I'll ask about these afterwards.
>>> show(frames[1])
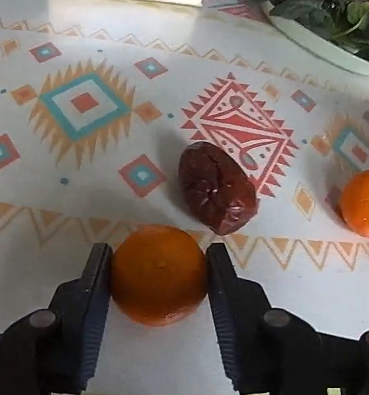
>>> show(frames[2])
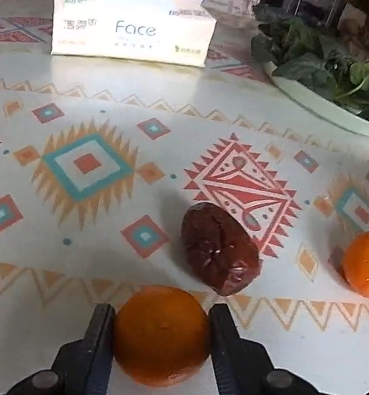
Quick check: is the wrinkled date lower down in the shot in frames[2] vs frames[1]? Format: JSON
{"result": "yes"}
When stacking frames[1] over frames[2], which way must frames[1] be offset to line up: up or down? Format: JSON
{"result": "down"}
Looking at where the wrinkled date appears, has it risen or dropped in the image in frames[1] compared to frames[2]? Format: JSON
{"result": "risen"}
